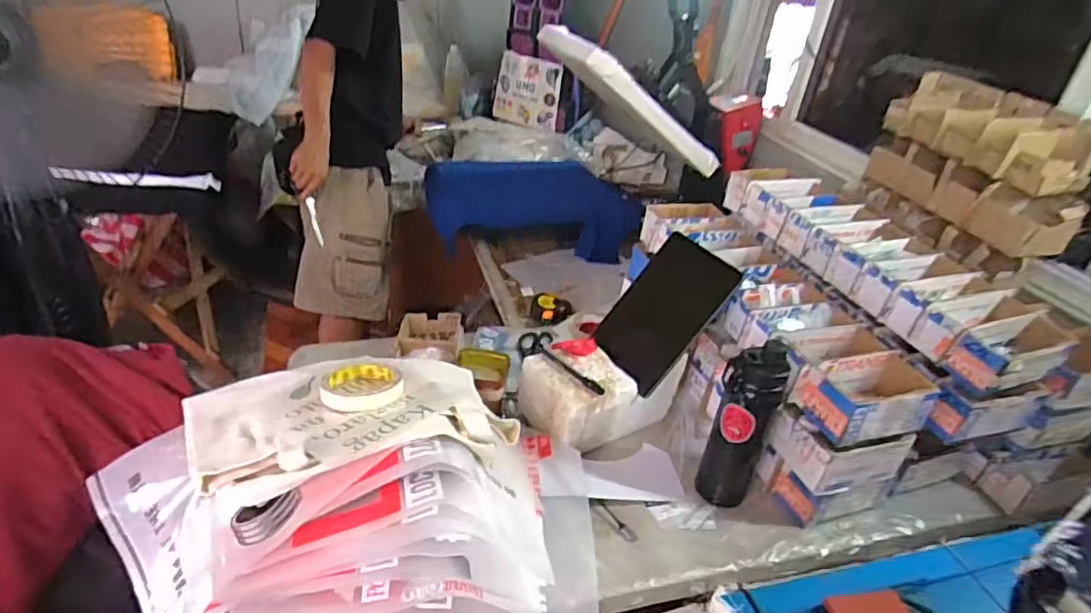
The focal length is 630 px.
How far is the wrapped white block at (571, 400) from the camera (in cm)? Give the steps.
Edges: (523, 359), (620, 421)
Real size ≈ 18.6 cm
Apparent size = √((620 - 523)² + (421 - 359)²) = 115 px
Depth = focal length · real size / apparent size = 630 · 18.6 / 115 = 101.9 cm
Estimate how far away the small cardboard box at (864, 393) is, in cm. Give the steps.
Edges: (802, 412), (936, 383)
Real size ≈ 19.2 cm
Apparent size = √((936 - 802)² + (412 - 383)²) = 137 px
Depth = focal length · real size / apparent size = 630 · 19.2 / 137 = 88.3 cm
